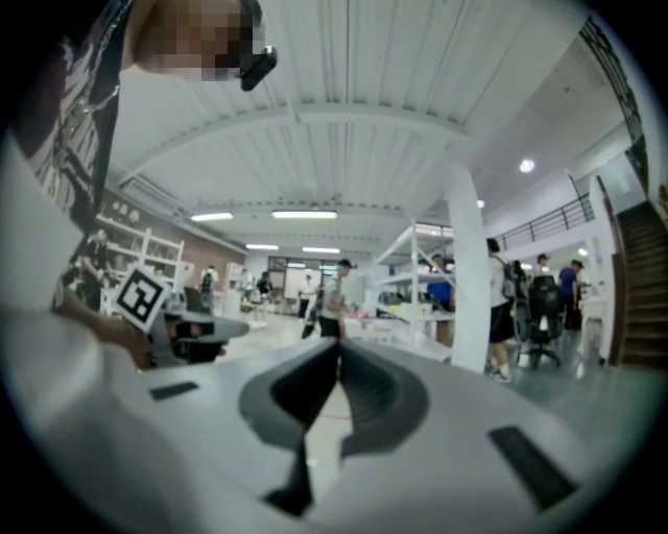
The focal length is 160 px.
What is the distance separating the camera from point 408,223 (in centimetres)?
298.2

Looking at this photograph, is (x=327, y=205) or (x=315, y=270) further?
(x=315, y=270)

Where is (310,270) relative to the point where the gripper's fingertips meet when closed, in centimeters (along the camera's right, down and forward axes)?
(-91.0, 23.1, 490.4)

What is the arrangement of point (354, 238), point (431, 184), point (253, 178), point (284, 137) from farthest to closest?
point (354, 238)
point (253, 178)
point (431, 184)
point (284, 137)

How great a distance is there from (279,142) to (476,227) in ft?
7.808

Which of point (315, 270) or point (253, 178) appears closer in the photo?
point (253, 178)

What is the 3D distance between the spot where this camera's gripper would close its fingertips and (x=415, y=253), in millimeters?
1502

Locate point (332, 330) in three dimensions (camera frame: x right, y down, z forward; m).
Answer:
(-0.087, 0.944, 2.054)

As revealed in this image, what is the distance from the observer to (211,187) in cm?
234.1

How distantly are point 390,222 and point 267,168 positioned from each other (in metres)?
2.819

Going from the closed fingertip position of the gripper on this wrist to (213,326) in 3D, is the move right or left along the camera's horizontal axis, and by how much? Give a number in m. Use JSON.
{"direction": "left", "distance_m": 0.157}

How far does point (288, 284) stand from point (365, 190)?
3848 mm

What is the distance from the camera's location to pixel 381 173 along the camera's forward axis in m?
2.059

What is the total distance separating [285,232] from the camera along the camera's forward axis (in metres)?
4.691

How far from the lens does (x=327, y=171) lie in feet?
6.897

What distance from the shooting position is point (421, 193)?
2177mm

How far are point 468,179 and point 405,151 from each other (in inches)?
31.85

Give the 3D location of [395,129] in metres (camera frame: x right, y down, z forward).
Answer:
(0.605, -1.424, 1.333)

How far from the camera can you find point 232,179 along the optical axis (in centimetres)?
222.3

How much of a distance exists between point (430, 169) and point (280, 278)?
4965 millimetres

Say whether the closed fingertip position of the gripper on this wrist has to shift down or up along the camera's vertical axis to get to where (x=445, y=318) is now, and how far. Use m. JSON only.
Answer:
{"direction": "down", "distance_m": 0.503}

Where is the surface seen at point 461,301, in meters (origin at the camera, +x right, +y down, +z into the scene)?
(1.134, 0.370, 1.201)

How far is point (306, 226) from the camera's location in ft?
13.856

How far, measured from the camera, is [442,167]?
5.080ft

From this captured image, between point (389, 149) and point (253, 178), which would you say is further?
point (253, 178)

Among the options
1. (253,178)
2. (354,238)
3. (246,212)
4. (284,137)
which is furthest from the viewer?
(354,238)

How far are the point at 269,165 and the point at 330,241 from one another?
306.8cm
